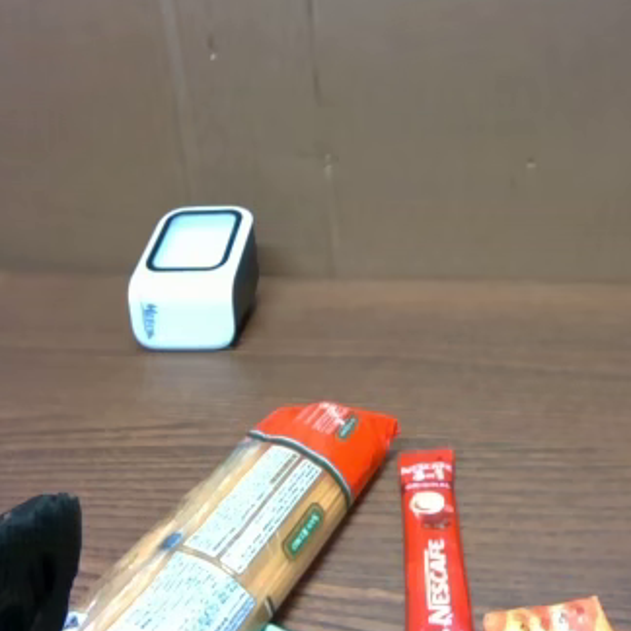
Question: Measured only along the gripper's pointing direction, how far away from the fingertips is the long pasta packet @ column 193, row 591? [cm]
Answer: 11.7 centimetres

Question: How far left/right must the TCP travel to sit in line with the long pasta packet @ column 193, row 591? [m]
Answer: Left 0.079 metres

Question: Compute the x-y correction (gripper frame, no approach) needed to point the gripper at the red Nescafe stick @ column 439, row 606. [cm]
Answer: Right 2.6 centimetres, then down 17.1 centimetres

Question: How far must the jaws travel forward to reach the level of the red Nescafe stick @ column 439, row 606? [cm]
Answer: 12.8 centimetres

